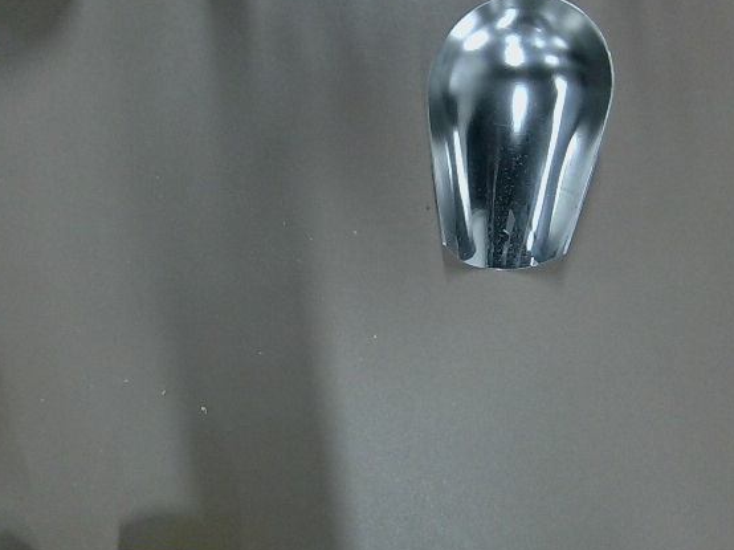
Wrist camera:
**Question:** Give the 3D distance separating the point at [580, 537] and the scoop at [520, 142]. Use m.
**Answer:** It's about 0.234 metres.

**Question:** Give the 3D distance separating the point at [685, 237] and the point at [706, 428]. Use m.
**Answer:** It's about 0.112 metres.

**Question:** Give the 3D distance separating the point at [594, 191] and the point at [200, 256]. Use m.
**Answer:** It's about 0.236 metres.

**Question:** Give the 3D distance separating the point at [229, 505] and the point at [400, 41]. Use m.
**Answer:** It's about 0.298 metres.

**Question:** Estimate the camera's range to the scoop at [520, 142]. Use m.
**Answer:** Estimated at 0.326 metres.

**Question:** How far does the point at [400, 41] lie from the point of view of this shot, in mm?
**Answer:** The point at [400, 41] sits about 358 millimetres away.

